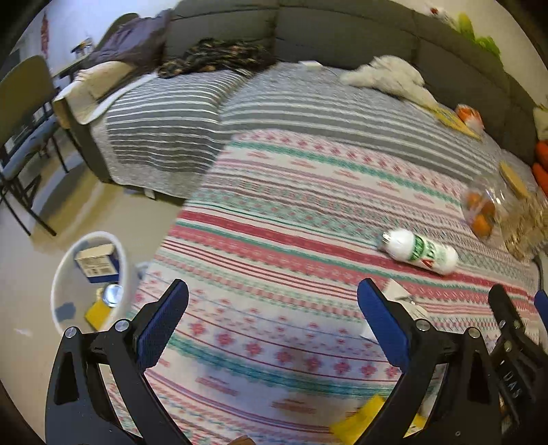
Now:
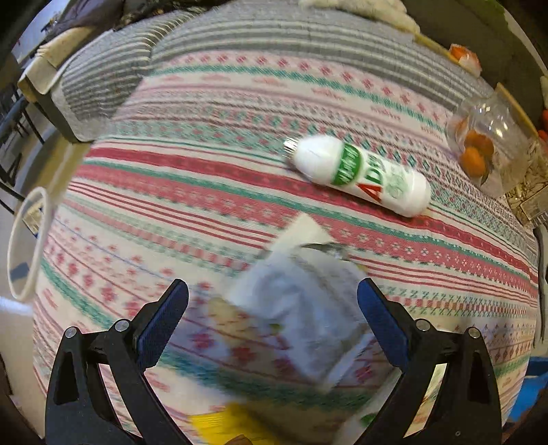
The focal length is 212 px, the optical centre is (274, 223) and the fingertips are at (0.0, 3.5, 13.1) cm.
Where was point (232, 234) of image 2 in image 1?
[353, 296]
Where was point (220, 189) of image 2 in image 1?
[341, 266]
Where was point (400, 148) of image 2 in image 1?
[435, 226]
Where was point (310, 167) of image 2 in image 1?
[397, 251]
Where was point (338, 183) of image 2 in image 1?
[411, 259]
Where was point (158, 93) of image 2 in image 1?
[252, 169]
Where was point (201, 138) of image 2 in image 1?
[314, 224]
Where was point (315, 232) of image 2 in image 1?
[399, 290]
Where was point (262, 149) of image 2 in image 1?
[360, 235]
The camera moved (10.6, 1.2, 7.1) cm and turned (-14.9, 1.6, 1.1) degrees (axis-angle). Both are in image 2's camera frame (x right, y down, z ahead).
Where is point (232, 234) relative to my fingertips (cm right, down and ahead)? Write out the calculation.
Same point in image 1: (353, 296)
Lens distortion: too large to triangulate
Depth ≈ 14.2 cm
Right of the camera = (x - centre x) * depth / focal length = (232 - 274) * 14.2 / 212 = -2.8 cm
Down from the camera = (y - centre y) * depth / focal length = (234 - 223) * 14.2 / 212 = 0.7 cm
From the fingertips = (right, down, depth) - fingertips = (-2.8, 0.7, 14.2) - (0.0, 3.5, 13.1) = (-2.8, -2.8, 1.1) cm
Between the fingers? no
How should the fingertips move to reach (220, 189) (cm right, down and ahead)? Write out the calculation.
Same point in image 1: (341, 266)
Lens distortion: small
Without the rotation = (341, 266) rotated by (14.9, -1.6, -1.1) degrees = (334, 209)
Parallax in x = 334 - 220 = 114 px
Pixels from centre = 334 - 274 = 60 px
Depth = (focal length * move right - pixels from centre * move ahead) / parallax = (212 * 10.6 - 60 * 7.1) / 114 = (2247.2 - 426) / 114 = 1821.2 / 114 = 16.0 cm
Right of the camera = (x - centre x) * depth / focal length = (220 - 274) * 16.0 / 212 = -4.1 cm
Down from the camera = (y - centre y) * depth / focal length = (189 - 223) * 16.0 / 212 = -2.6 cm
From the fingertips = (right, down, depth) - fingertips = (-4.1, -2.6, 16.0) - (0.0, 3.5, 13.1) = (-4.1, -6.1, 2.9) cm
Between the fingers? no
